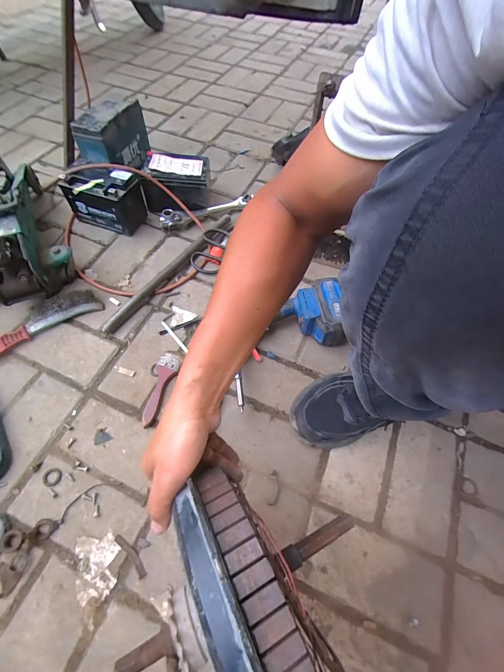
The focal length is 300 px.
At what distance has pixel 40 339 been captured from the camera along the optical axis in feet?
1.832

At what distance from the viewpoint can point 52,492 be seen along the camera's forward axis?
1.431 feet

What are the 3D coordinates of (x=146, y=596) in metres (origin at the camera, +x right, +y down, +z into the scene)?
(-0.134, 0.330, 0.382)

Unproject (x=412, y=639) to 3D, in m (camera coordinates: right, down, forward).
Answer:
(0.197, 0.373, 0.371)

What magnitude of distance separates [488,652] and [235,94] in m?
1.423

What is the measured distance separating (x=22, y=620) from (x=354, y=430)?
0.484 metres

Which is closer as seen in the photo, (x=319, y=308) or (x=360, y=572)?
(x=360, y=572)

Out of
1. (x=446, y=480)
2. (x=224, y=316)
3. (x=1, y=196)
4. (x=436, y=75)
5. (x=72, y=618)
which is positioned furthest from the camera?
(x=1, y=196)

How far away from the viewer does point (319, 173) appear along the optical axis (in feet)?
0.789

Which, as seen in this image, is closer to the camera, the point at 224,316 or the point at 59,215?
the point at 224,316

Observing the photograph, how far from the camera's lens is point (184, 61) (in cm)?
112.8

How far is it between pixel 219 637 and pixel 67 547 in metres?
0.338

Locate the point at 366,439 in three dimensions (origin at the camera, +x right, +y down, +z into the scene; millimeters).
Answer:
(188, 170, 496)

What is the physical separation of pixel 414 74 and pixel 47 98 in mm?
1301

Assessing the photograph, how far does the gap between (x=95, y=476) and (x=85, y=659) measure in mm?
199

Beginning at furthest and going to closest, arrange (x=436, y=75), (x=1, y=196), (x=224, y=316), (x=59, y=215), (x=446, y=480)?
1. (x=59, y=215)
2. (x=1, y=196)
3. (x=446, y=480)
4. (x=224, y=316)
5. (x=436, y=75)

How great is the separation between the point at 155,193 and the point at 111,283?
0.240 metres

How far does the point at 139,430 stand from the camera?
48.8 centimetres

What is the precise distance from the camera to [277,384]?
21.22 inches

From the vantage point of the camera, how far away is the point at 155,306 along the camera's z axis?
2.021 feet

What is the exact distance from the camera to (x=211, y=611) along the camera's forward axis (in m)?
0.186

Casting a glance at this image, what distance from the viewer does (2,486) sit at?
436mm

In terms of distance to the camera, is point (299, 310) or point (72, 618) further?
point (299, 310)
